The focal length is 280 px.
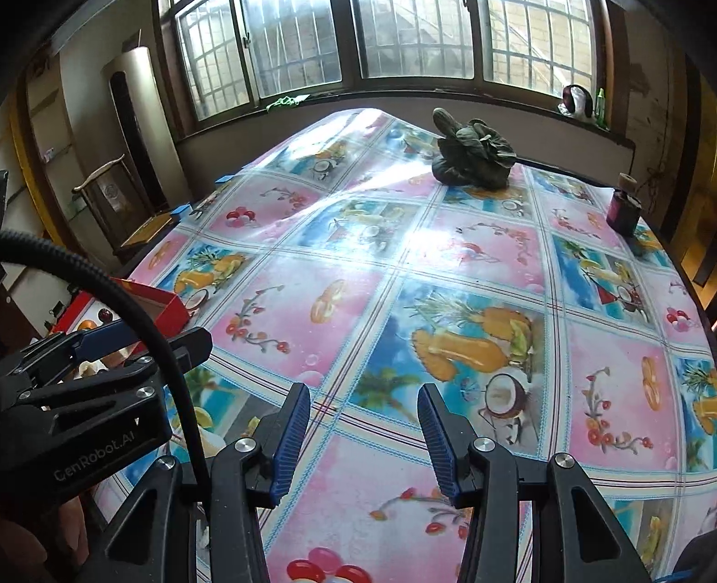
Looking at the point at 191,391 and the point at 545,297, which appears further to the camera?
the point at 545,297

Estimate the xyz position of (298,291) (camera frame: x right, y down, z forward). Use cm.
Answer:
(-5.5, -0.1, 25.4)

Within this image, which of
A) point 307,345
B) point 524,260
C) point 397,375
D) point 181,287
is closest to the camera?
point 397,375

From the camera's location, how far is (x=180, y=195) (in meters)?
1.62

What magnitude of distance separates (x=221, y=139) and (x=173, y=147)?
407 millimetres

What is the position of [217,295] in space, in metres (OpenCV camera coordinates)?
(-0.147, 0.001, 0.268)

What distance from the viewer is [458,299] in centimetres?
22.5

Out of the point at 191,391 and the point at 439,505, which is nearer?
the point at 439,505

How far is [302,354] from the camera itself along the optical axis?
202 mm

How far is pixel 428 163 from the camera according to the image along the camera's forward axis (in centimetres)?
46.8

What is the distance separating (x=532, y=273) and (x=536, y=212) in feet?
0.50

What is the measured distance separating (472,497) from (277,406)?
144 millimetres

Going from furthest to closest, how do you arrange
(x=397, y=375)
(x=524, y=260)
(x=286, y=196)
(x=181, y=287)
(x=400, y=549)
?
(x=286, y=196) → (x=181, y=287) → (x=524, y=260) → (x=397, y=375) → (x=400, y=549)

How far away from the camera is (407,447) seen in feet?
0.47

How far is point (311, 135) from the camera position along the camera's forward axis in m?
0.49

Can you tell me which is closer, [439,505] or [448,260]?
[439,505]

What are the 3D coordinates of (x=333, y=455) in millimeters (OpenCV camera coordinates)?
(-15, 96, 144)

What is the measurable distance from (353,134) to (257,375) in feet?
1.54

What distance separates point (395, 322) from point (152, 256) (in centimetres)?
37.6

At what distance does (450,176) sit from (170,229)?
49.7 centimetres

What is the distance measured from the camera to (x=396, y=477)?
131 mm

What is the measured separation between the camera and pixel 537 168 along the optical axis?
18.78 inches

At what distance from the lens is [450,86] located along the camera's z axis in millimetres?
997
